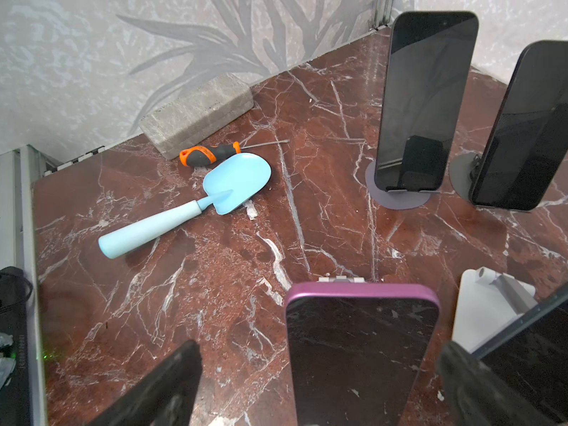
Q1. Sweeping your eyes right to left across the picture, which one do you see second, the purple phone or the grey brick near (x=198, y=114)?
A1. the grey brick

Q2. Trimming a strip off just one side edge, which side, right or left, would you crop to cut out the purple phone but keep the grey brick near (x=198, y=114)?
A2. right

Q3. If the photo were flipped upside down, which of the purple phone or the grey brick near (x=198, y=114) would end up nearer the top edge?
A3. the purple phone

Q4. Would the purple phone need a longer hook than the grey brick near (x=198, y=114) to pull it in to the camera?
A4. no

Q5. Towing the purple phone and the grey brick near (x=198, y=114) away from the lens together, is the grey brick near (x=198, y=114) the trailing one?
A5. no

